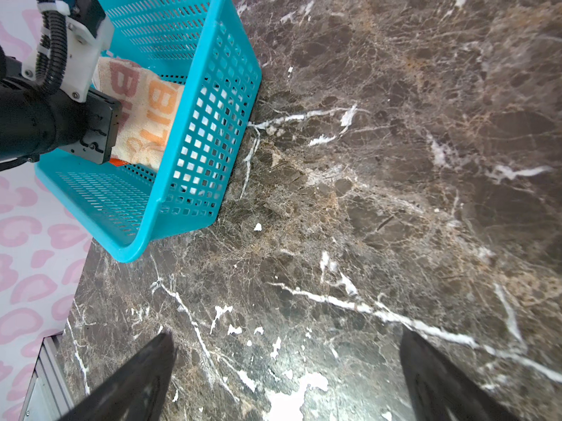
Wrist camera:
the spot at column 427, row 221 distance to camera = 7.2 inches
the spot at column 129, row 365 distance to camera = 3.0 inches
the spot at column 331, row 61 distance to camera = 9.7 inches
